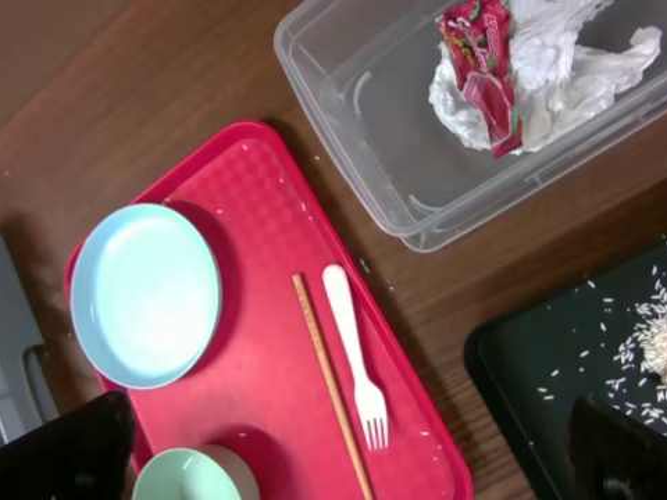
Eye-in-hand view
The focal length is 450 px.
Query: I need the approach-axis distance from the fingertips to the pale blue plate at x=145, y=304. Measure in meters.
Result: Looks like 0.329 meters.
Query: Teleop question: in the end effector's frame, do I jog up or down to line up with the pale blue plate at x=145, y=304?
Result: Shift down.
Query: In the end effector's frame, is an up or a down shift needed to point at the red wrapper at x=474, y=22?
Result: Shift up.
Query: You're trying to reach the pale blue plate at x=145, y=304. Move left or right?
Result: Left, I think.
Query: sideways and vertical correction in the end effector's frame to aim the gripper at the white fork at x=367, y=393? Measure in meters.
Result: It's 0.014 meters to the right and 0.202 meters down.
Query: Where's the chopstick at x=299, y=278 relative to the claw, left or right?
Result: Easy: left.
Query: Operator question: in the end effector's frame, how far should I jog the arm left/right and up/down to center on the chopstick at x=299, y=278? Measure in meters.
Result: Aligning the claw with the chopstick at x=299, y=278 in the tool frame takes 0.048 meters to the left and 0.127 meters down.
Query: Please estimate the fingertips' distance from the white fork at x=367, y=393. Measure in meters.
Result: About 0.305 meters.
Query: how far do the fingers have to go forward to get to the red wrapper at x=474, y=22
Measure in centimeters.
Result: About 32.8 centimeters.
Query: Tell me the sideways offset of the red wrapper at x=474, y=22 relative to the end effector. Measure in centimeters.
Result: From here, 9.8 centimeters to the right.
